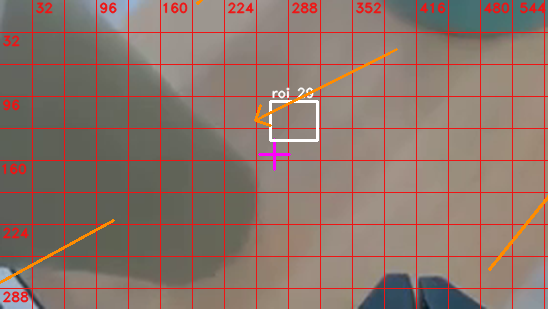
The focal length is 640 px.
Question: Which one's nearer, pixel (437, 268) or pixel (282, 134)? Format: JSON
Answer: {"estimate": "pixel (437, 268)"}

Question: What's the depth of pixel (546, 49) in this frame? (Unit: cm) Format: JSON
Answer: {"estimate_cm": 21.2}

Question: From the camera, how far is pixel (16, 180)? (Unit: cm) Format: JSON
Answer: {"estimate_cm": 13.6}

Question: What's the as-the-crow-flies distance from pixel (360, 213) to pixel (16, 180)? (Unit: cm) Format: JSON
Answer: {"estimate_cm": 11.5}

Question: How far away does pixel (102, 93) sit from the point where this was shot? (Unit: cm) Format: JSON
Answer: {"estimate_cm": 15.2}

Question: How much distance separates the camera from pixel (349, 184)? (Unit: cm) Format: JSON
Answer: {"estimate_cm": 22.1}

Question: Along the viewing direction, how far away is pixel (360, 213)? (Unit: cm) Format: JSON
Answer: {"estimate_cm": 21.7}

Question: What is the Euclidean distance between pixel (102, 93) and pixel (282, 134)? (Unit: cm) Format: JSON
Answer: {"estimate_cm": 9.7}

